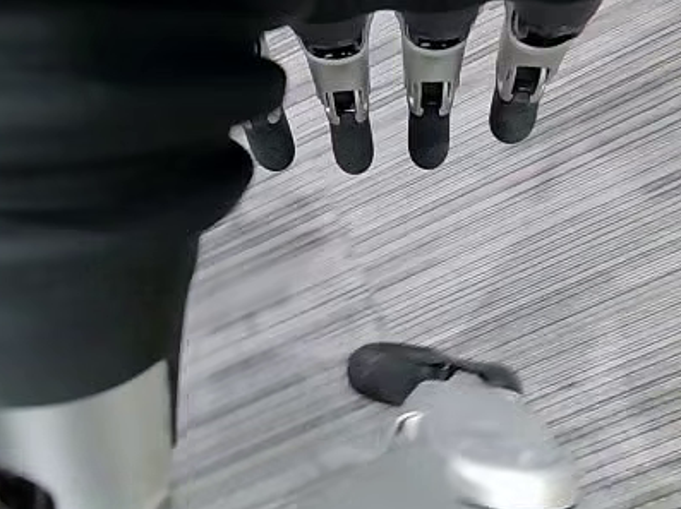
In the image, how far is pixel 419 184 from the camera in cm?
62.1

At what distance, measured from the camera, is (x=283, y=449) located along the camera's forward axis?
646 millimetres

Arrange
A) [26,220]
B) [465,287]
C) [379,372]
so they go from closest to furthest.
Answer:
1. [26,220]
2. [379,372]
3. [465,287]

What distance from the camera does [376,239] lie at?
2.068ft

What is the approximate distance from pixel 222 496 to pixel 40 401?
26.15 inches

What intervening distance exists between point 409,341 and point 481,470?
0.336 metres

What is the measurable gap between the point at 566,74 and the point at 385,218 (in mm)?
264

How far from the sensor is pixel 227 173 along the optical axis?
0.221 ft

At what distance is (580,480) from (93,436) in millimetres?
617

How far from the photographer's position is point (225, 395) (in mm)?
668

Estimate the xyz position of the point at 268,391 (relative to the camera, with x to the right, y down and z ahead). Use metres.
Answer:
(-0.084, 0.161, 0.654)

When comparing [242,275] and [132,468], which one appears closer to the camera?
[132,468]

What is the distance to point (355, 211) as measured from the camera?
63.8 cm

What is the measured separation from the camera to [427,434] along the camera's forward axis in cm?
30.1

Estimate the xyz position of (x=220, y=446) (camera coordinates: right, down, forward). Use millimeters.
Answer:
(-141, 227, 667)

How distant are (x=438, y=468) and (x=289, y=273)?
1.332ft

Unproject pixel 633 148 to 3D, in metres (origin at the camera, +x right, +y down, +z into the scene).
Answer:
(0.322, -0.117, 0.570)

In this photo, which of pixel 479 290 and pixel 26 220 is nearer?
pixel 26 220

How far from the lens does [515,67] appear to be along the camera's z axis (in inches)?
5.33

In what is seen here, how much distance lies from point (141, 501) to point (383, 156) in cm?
57.9

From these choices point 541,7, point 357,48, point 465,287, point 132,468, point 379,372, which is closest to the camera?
point 132,468

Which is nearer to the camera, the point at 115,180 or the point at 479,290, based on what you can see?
the point at 115,180

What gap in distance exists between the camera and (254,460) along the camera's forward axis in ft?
2.149
